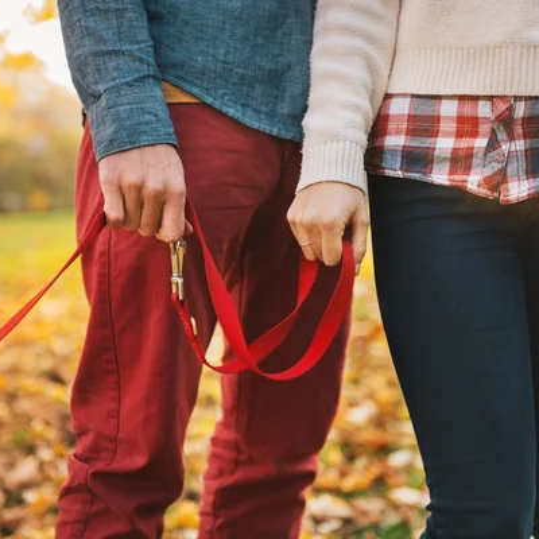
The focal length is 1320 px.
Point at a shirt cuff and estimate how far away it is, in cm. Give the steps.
Position in the image: (131, 124)
Endpoints: (92, 132), (170, 116)
Size in pixels = sqrt((170 - 92)^2 + (132 - 116)^2) = 80 px
Physical size ≈ 8.8 cm
Distance = focal length * physical size / size in pixels = 1320 * 8.8 / 80 = 145.2 cm
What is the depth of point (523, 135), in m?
1.400
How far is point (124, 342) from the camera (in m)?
1.545
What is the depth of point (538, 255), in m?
1.425
